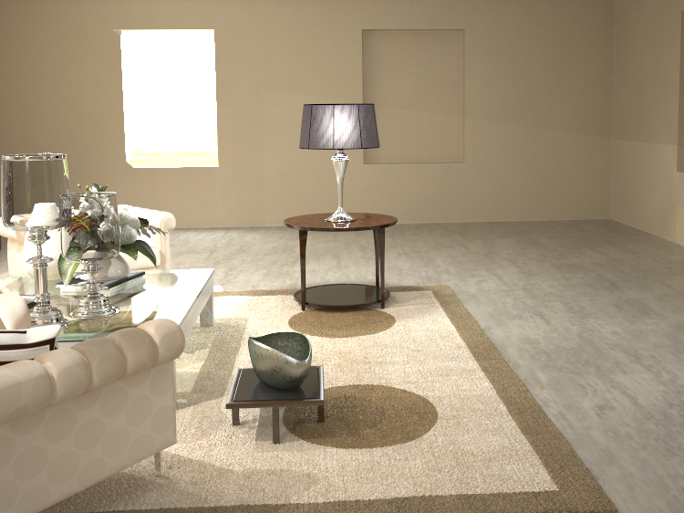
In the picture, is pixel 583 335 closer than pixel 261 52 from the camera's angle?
Yes

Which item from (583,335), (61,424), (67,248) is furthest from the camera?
(583,335)

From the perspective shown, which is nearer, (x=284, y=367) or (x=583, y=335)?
(x=284, y=367)

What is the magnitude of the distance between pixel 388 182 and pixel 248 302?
352cm

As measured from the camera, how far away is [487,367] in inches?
142

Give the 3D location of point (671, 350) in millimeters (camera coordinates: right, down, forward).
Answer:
(1576, 447, 3832)

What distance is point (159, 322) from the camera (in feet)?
7.83

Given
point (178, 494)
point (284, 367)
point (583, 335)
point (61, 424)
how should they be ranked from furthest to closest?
1. point (583, 335)
2. point (284, 367)
3. point (178, 494)
4. point (61, 424)

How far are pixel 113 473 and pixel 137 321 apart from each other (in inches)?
183

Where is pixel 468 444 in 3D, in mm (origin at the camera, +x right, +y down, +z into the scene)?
(436, 643, 2815)

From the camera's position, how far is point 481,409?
3115mm

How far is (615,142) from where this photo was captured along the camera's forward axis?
26.4 ft

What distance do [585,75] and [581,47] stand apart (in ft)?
0.94

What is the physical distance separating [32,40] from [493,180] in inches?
185

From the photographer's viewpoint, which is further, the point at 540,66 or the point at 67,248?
the point at 540,66

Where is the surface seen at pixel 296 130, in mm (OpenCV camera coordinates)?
(-448, -1256, 7991)

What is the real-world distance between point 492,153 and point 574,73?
1157mm

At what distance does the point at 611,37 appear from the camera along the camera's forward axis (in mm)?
7922

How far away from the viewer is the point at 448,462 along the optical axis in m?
2.67

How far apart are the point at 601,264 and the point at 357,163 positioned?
9.70 ft

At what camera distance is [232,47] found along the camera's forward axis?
782 cm

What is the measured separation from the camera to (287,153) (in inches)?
316

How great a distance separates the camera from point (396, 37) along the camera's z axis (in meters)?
8.00
